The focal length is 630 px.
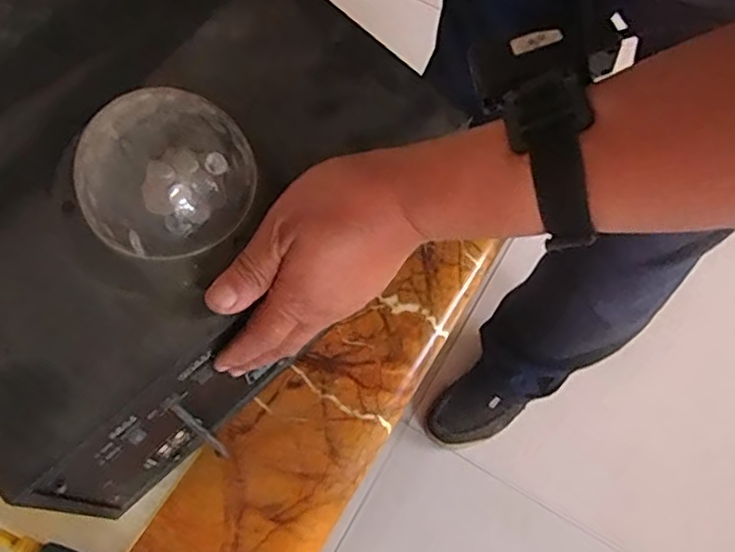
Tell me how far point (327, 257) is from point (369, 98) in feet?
0.435

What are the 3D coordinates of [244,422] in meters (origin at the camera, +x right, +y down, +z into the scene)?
(-0.101, 0.120, 0.503)

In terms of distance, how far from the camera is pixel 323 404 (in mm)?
511

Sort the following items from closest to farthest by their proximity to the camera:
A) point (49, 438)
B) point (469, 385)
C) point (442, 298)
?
point (49, 438), point (442, 298), point (469, 385)

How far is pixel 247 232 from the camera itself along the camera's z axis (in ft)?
1.164

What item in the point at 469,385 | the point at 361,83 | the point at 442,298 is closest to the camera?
the point at 361,83

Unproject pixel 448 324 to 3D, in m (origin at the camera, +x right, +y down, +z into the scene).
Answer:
(0.071, 0.043, 0.563)

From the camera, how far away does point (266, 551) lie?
1.517 feet

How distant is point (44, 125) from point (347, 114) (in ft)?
0.603

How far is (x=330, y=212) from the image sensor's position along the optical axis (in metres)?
0.314

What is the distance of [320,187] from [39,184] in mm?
172

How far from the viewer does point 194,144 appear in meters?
0.321

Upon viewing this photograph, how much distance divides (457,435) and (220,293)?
71.5 centimetres

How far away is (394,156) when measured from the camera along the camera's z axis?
32.4 cm

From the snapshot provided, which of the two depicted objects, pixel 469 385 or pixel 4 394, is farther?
pixel 469 385

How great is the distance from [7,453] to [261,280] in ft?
0.497

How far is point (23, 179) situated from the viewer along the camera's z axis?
35.7 centimetres

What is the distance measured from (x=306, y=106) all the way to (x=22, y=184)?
0.175 m

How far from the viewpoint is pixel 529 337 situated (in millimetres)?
919

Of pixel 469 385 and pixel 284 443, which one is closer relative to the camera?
pixel 284 443

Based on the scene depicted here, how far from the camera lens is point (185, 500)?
47.2cm

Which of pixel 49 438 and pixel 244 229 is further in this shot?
pixel 244 229

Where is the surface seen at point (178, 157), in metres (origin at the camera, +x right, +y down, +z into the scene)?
(-0.096, -0.060, 0.314)
